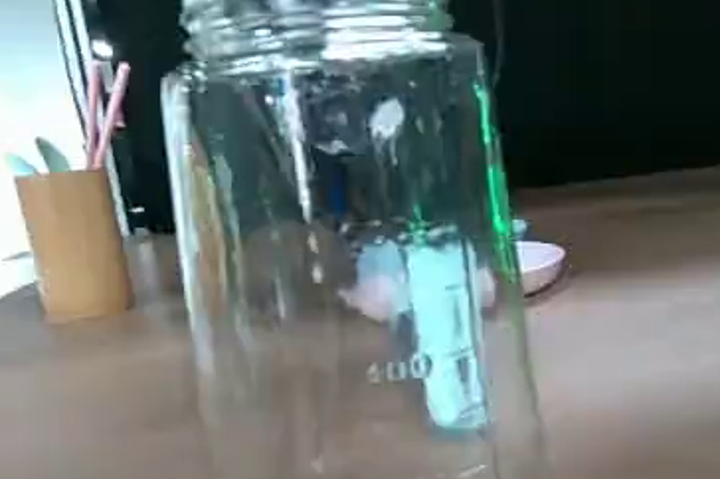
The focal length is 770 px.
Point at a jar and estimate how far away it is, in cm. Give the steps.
Pixel: (360, 357)
Opposite edges: (199, 373), (525, 329)
Span in the image = sqrt((525 - 199)^2 + (373 - 329)^2) = 329 px
Real span ≈ 7.1 cm
Distance = focal length * real span / span in the image = 770 * 7.1 / 329 = 16.6 cm
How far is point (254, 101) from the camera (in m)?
0.14
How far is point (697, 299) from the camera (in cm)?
51.1
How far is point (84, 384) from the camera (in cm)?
48.3
